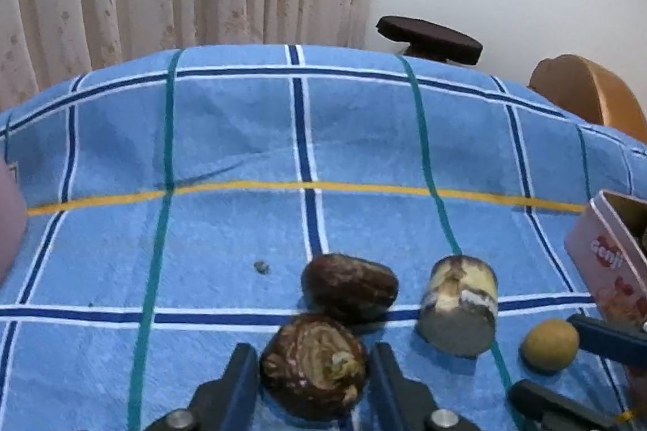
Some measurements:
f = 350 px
Query: Going left to right through the image, is the wrinkled dark-brown fruit @ 314,363 the first of the small brown fruit @ 549,348 and the wrinkled dark-brown fruit @ 314,363 you would count?
1: no
2: yes
Result: 2: yes
Query: If the wrinkled dark-brown fruit @ 314,363 and the small brown fruit @ 549,348 swapped places, which one would move rightward in the picture, the wrinkled dark-brown fruit @ 314,363 or the small brown fruit @ 549,348?
1: the wrinkled dark-brown fruit
2: the small brown fruit
Result: 1: the wrinkled dark-brown fruit
